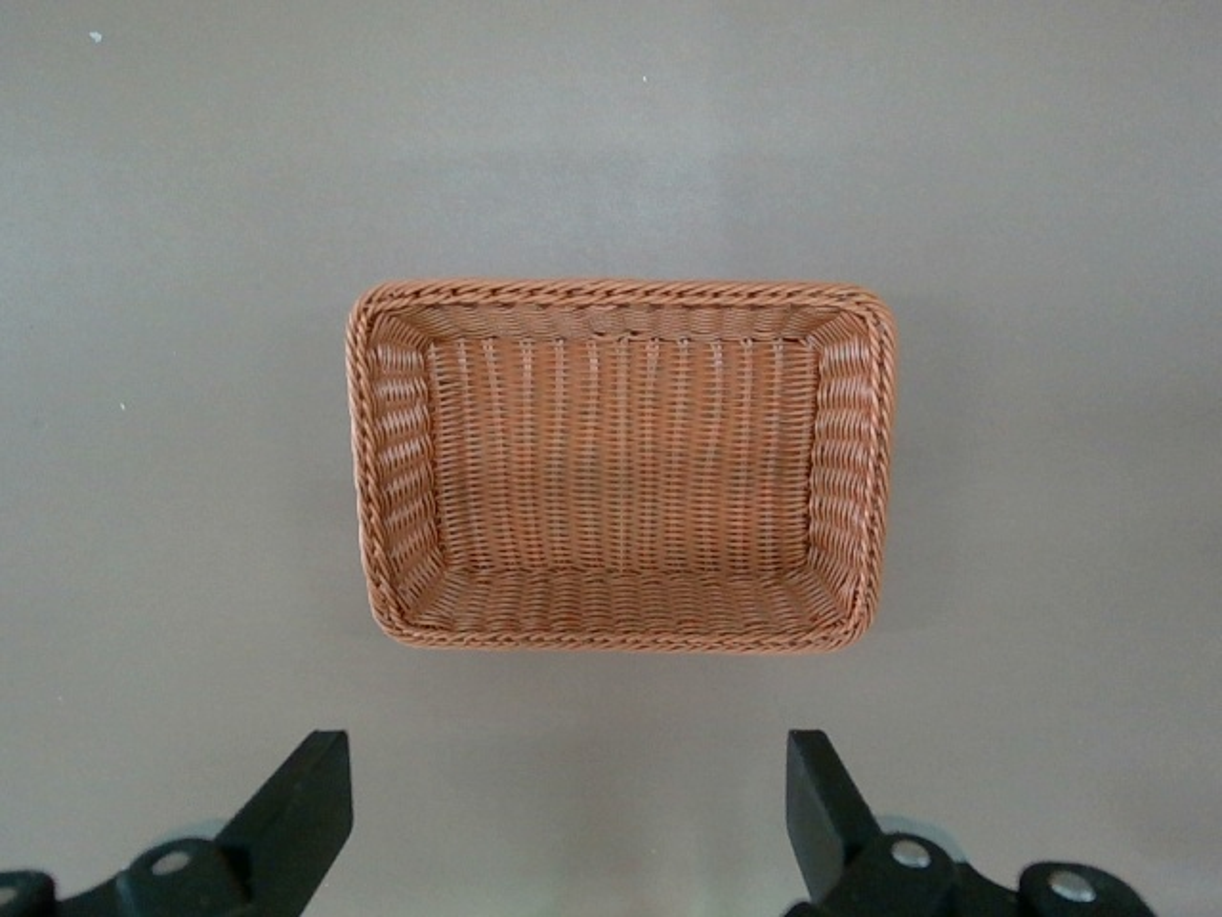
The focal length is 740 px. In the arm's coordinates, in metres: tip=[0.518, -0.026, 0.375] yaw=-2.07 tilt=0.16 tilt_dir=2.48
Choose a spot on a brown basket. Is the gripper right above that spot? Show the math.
Brown basket: pixel (604, 463)
Spot straight below the gripper: (615, 425)
Error right in the image ~ -0.009 m
Error up in the image ~ -0.027 m
Image right, in the arm's axes = (cos(yaw), sin(yaw)) = (cos(-2.07), sin(-2.07)) = (-0.479, -0.878)
Image up, in the arm's axes = (-sin(yaw), cos(yaw)) = (0.878, -0.479)
Move = error right * image right + error up * image up = -0.009 * (-0.479, -0.878) + (-0.027) * (0.878, -0.479) = (-0.019, 0.021) m
Target = tip + move = (0.518, -0.026) + (-0.019, 0.021) = (0.499, -0.005) m
Distance to move = sqrt((-0.019)**2 + 0.021**2) = 0.028 m
Lined up (within 0.02 m)? 0.028 >= 0.02, so no
